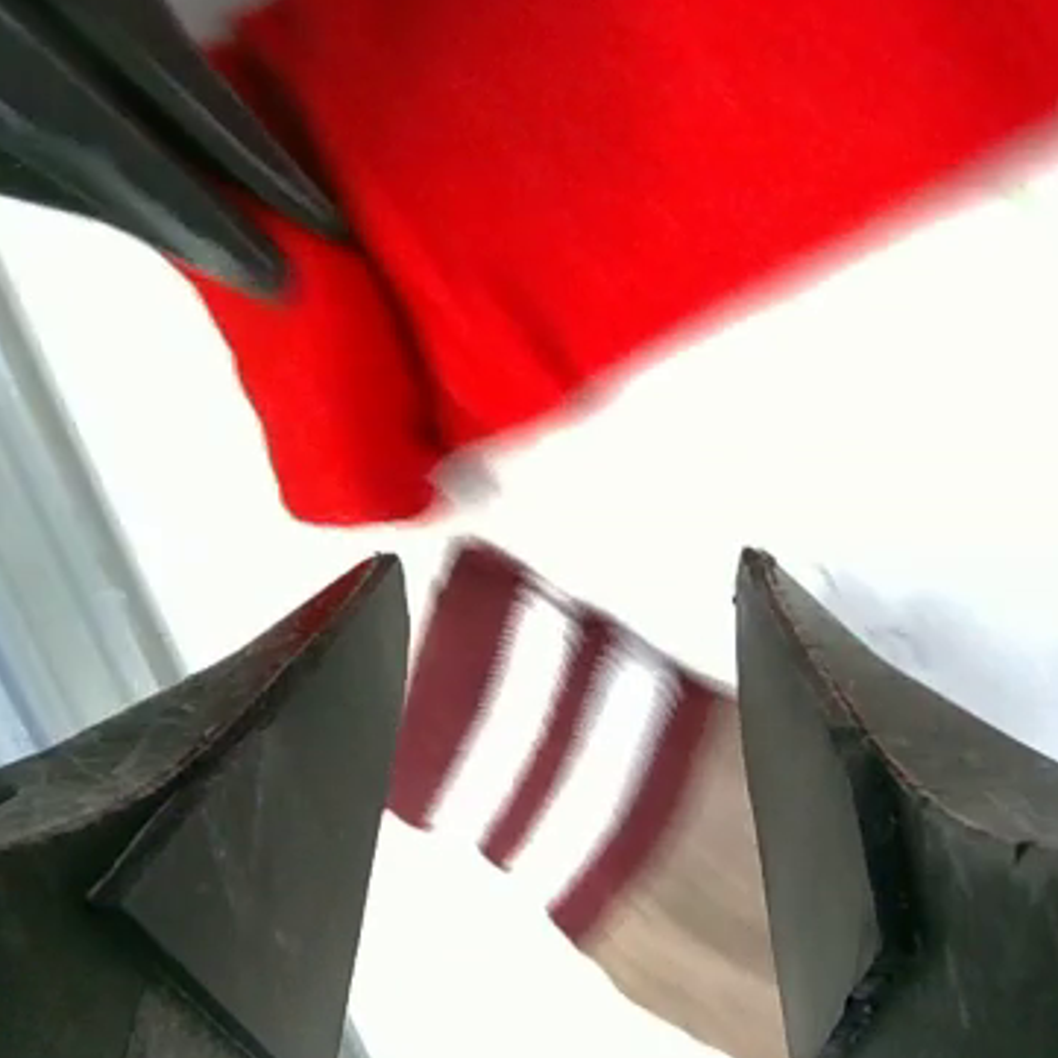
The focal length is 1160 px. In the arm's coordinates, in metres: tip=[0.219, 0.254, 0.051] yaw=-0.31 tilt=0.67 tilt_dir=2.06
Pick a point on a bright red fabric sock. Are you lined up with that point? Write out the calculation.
Bright red fabric sock: pixel (678, 7)
Spot straight below the gripper: (710, 459)
Gap right in the picture ~ -0.005 m
Gap up in the picture ~ 0.068 m
Picture right, in the arm's axes = (cos(yaw), sin(yaw)) = (cos(-0.31), sin(-0.31)) = (0.952, -0.305)
Picture up, in the arm's axes = (-sin(yaw), cos(yaw)) = (0.305, 0.952)
Move = gap right * picture right + gap up * picture up = -0.005 * (0.952, -0.305) + 0.068 * (0.305, 0.952) = (0.016, 0.066) m
New position = tip + move = (0.219, 0.254) + (0.016, 0.066) = (0.235, 0.320) m
Distance to move = sqrt(0.016**2 + 0.066**2) = 0.068 m
Lined up (within 0.02 m)? 0.068 >= 0.02, so no
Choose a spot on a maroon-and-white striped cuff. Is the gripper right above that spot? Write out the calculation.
Maroon-and-white striped cuff: pixel (555, 731)
Spot straight below the gripper: (710, 459)
Gap right in the picture ~ -0.026 m
Gap up in the picture ~ -0.058 m
Picture right, in the arm's axes = (cos(yaw), sin(yaw)) = (cos(-0.31), sin(-0.31)) = (0.952, -0.305)
Picture up, in the arm's axes = (-sin(yaw), cos(yaw)) = (0.305, 0.952)
Move = gap right * picture right + gap up * picture up = -0.026 * (0.952, -0.305) + (-0.058) * (0.305, 0.952) = (-0.042, -0.047) m
New position = tip + move = (0.219, 0.254) + (-0.042, -0.047) = (0.177, 0.207) m
Distance to move = sqrt((-0.042)**2 + (-0.047)**2) = 0.063 m
Lined up (within 0.02 m)? 0.063 >= 0.02, so no
